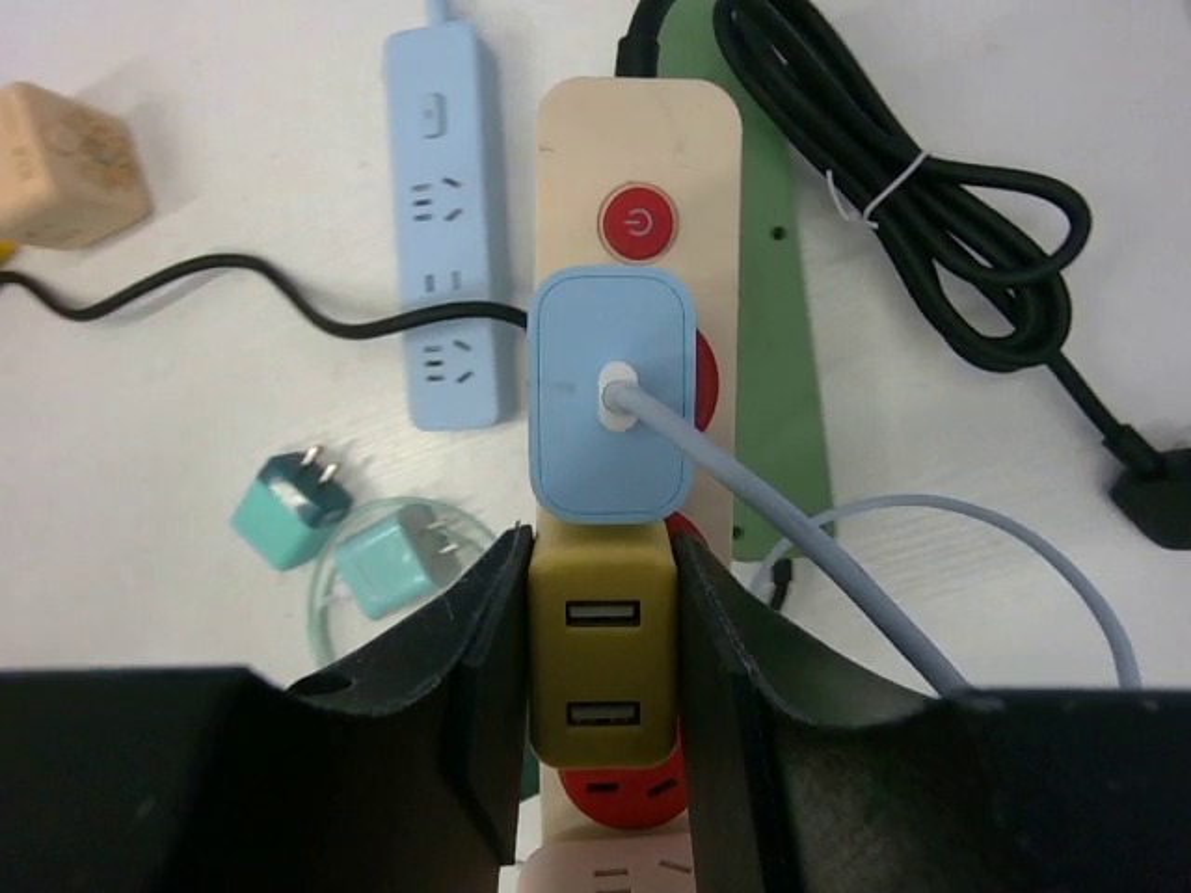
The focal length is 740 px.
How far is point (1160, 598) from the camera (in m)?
0.291
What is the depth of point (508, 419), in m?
0.348
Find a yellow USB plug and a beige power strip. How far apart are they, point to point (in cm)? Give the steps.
Yellow USB plug: pixel (602, 581), depth ≈ 11.9 cm
Beige power strip: pixel (622, 140), depth ≈ 15.6 cm
Offset in the image plane ≈ 8.8 cm
Depth offset = 15.6 − 11.9 = 3.7 cm
Distance = √(offset in the image plane² + depth offset²) = √(8.8² + 3.7²) = 9.5 cm
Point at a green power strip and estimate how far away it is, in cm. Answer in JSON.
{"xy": [778, 410], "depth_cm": 29.3}
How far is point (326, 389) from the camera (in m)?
0.370
